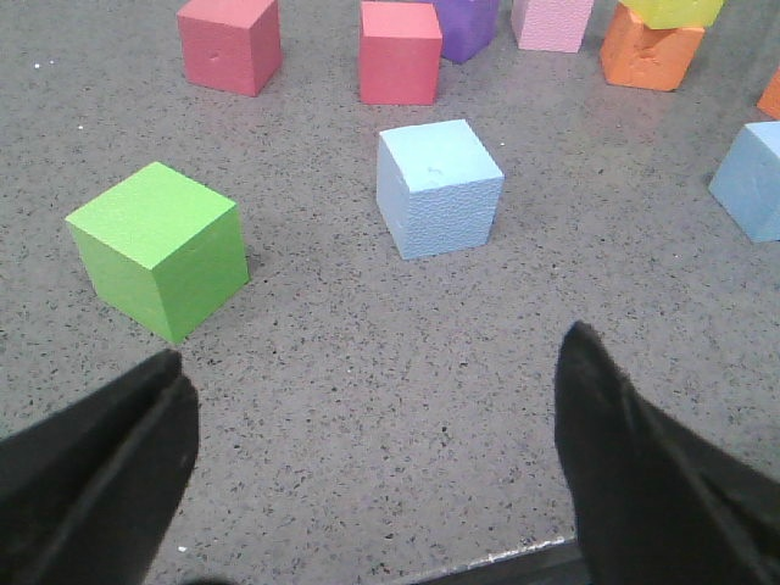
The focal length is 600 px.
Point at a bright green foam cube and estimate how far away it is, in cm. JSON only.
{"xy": [159, 238], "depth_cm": 29.7}
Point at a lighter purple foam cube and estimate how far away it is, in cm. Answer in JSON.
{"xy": [467, 21], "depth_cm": 53.1}
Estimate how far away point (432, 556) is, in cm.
26.4
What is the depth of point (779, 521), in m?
0.065
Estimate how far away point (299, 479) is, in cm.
28.2
